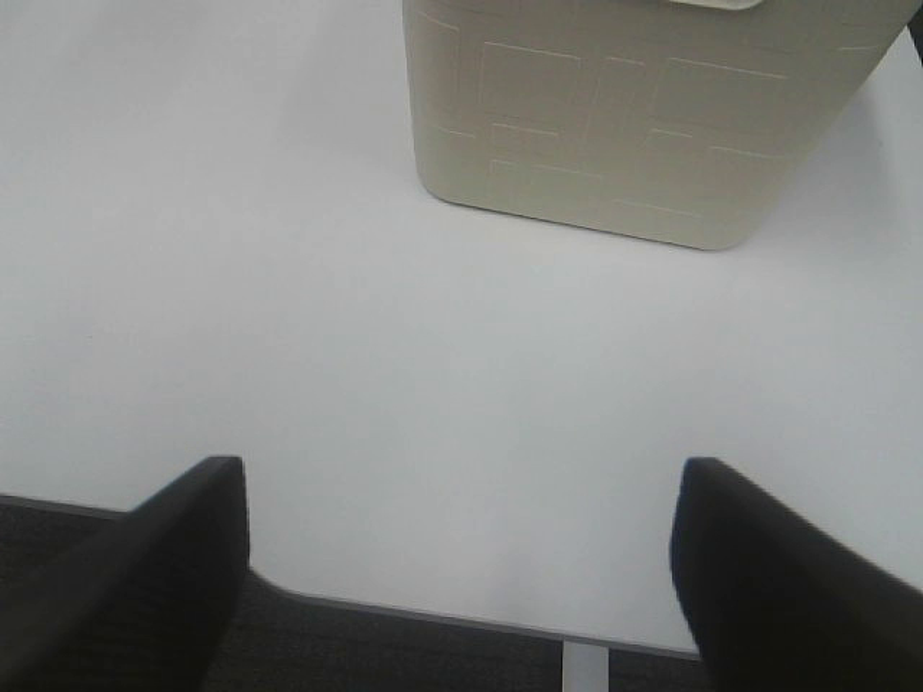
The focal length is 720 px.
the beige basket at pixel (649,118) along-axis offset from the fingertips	0.30 metres
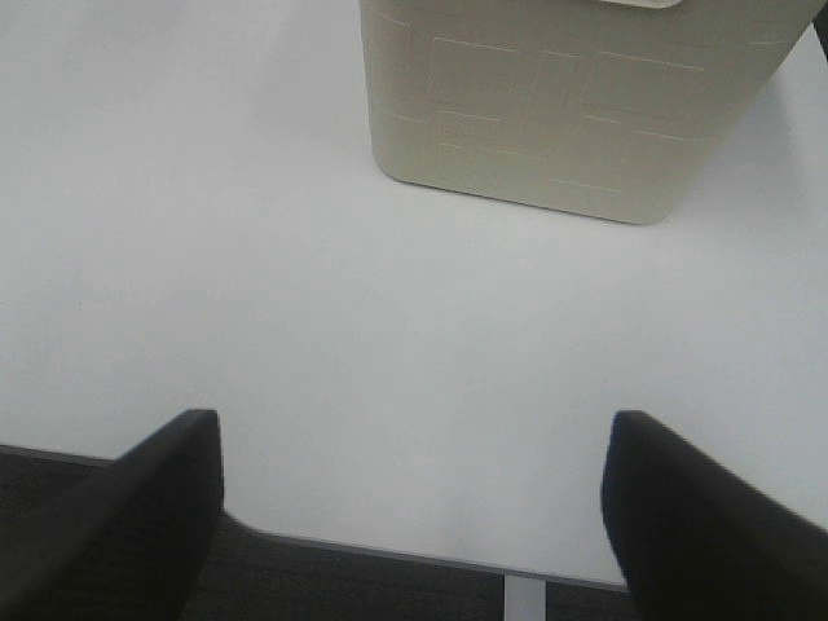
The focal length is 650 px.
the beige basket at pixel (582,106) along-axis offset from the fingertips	0.30 metres
